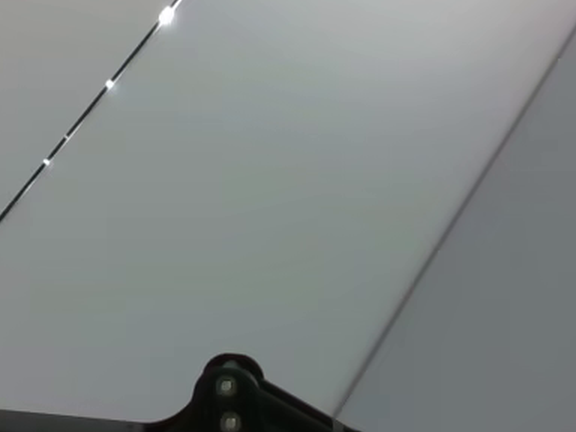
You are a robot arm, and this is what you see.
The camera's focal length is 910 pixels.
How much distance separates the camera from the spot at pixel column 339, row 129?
Approx. 89 centimeters
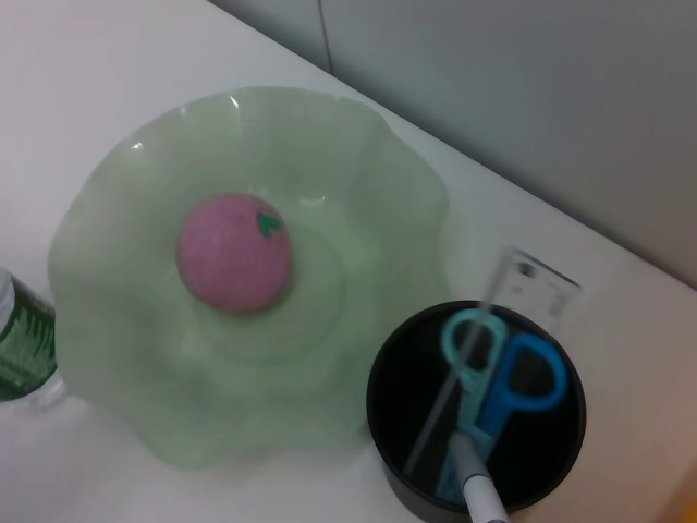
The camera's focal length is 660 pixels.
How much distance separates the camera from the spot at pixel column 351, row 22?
Approx. 42 centimeters
